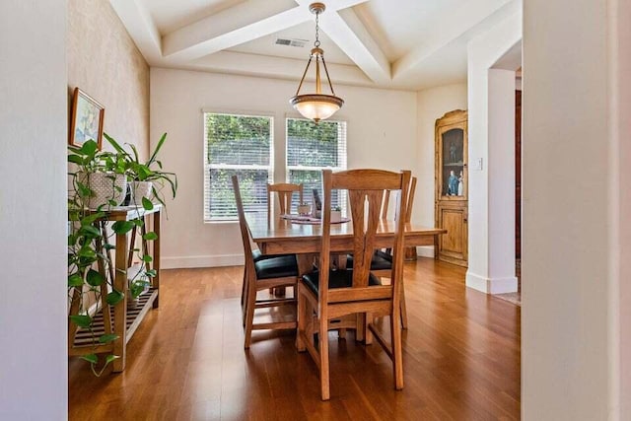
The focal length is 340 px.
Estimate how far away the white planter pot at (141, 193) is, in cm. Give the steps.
Endpoints: (141, 181), (141, 206)
Real span ~ 16.4 cm
Span in pixels = 206 - 181 = 25 px
Distance = focal length * real span / span in pixels = 340 * 16.4 / 25 = 223.0 cm
